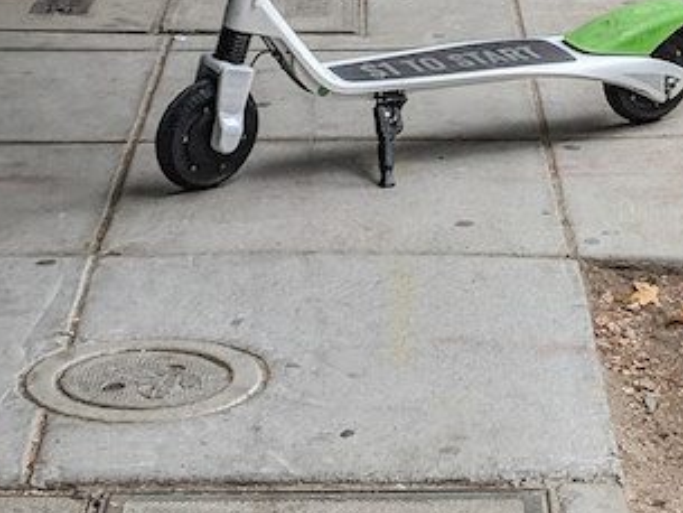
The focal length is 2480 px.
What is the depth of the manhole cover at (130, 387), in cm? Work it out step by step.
Edge pixels: (22, 391), (268, 373)
True size ≈ 38.9 cm
Size in the image = √((268 - 22)² + (391 - 373)²) = 247 px
Depth = focal length · true size / size in the image = 2480 · 38.9 / 247 = 390.6 cm
